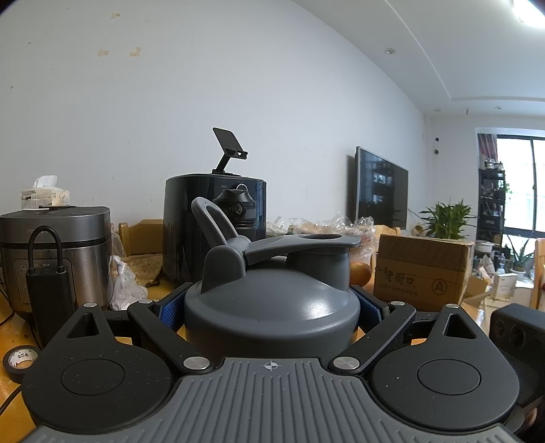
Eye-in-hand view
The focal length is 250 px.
Pixel (317, 408) and the shaker bottle at (271, 307): which one is nearer to the camera?
pixel (317, 408)
Next, the distance between the shaker bottle at (271, 307) and the steel rice cooker at (90, 267). Use feet.
approximately 1.3 feet
Tell me the distance from the viewpoint to pixel (418, 200). Use feet.
approximately 8.4 feet
So how far away from us is the cardboard box at (422, 269) in this picture? Use feet.
approximately 1.7 feet
What's the depth to the steel rice cooker at (90, 267)? Use feet.
approximately 1.2 feet
Going by depth from the camera, is pixel (450, 196) the nearer one relative to pixel (369, 29)?
no
how far is the cardboard box at (422, 269) from pixel (287, 213) in real life
Use feet.
approximately 2.9 feet
Camera-to-pixel (286, 200) range? Use feet.
approximately 4.3 feet
